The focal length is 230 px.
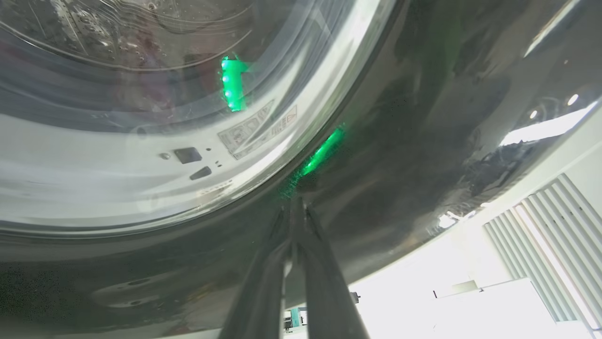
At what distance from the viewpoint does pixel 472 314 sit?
42.48 inches
